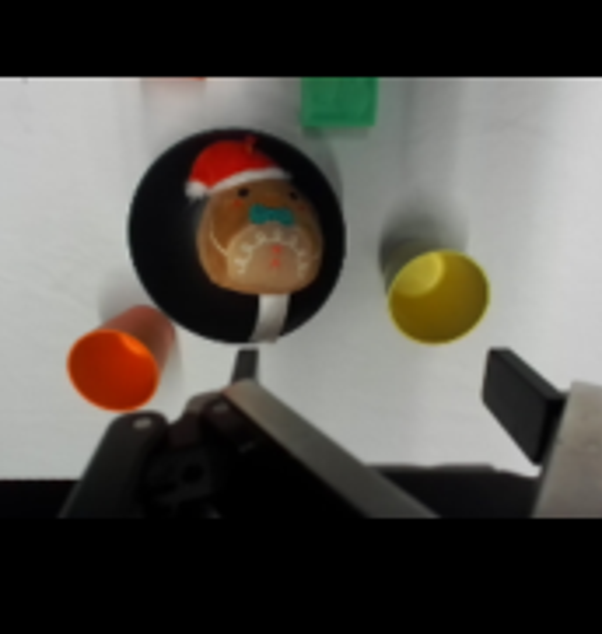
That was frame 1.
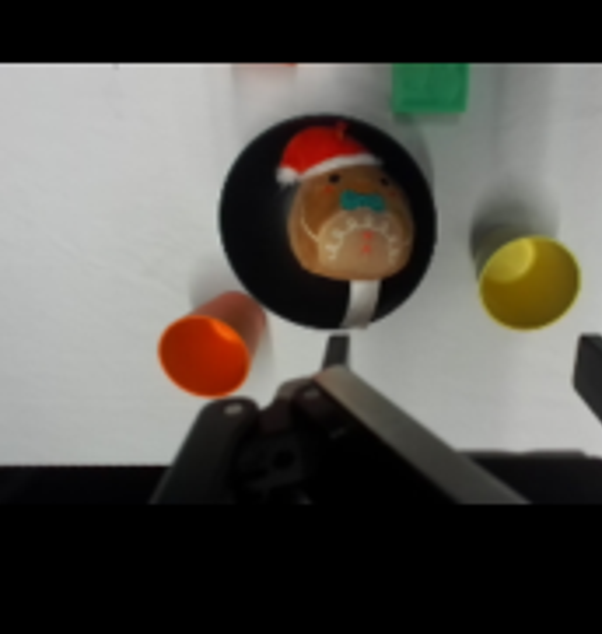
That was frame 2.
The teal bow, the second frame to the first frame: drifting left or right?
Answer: left
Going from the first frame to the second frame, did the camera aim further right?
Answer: no
